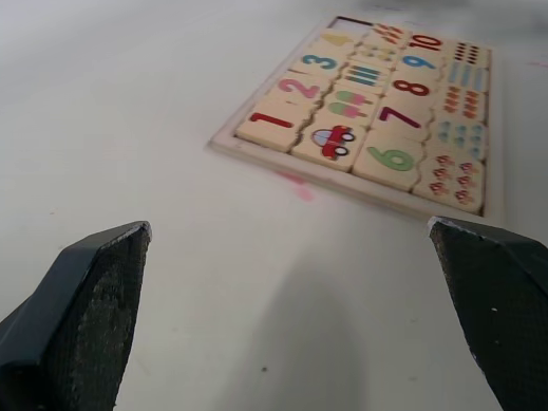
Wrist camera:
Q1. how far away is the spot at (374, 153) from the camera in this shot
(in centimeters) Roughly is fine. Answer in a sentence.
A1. The spot at (374, 153) is at a depth of 20 centimeters.

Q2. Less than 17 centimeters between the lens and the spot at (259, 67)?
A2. Nope

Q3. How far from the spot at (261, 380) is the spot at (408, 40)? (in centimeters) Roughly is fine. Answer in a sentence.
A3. As the crow flies, the spot at (408, 40) to the spot at (261, 380) is 26 centimeters.

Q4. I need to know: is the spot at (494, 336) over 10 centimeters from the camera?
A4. Nope

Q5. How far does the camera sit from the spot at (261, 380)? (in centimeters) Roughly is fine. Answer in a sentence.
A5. From the lens, the spot at (261, 380) is about 12 centimeters away.

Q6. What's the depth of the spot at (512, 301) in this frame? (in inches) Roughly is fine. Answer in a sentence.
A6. Measured from the camera, the spot at (512, 301) is 3 inches away.

